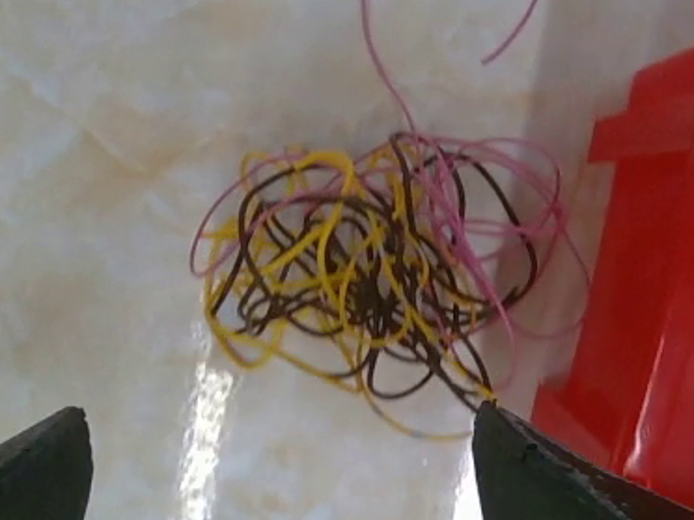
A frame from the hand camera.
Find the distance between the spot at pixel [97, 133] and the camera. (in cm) ~24.6 cm
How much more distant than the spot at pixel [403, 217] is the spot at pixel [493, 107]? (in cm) ~4.1 cm
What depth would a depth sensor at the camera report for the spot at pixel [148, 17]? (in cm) ~24.3 cm
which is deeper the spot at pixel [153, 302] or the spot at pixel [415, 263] the spot at pixel [153, 302]
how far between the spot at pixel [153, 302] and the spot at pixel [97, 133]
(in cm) ~6.0 cm
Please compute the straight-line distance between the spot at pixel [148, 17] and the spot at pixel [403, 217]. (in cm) ~11.2 cm
